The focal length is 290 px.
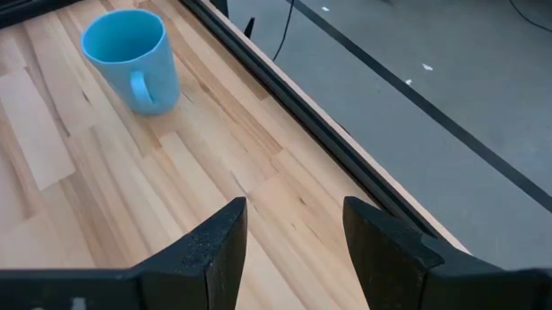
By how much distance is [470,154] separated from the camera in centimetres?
139.5

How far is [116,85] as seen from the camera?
1.066 ft

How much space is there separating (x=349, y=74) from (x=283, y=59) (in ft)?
1.26

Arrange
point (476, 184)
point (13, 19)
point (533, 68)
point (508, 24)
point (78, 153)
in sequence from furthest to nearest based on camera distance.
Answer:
point (508, 24) > point (533, 68) > point (476, 184) > point (13, 19) > point (78, 153)

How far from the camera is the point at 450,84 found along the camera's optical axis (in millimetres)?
1615

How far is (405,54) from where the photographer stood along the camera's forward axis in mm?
1727

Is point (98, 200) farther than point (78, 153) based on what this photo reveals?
No

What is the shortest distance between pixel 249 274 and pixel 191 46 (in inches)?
13.47

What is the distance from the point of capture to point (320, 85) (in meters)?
1.58

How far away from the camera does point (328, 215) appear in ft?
1.06

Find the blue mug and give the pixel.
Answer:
(130, 56)

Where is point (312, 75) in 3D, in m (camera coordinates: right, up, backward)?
(0.200, 0.439, -1.616)

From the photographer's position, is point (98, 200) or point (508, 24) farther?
point (508, 24)

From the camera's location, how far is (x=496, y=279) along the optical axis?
0.143 feet

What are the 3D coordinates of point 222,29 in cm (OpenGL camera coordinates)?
(-8.3, 19.5, -44.9)

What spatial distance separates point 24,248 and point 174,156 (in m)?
0.17

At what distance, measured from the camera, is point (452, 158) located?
1383 mm

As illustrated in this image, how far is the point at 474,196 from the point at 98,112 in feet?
4.79
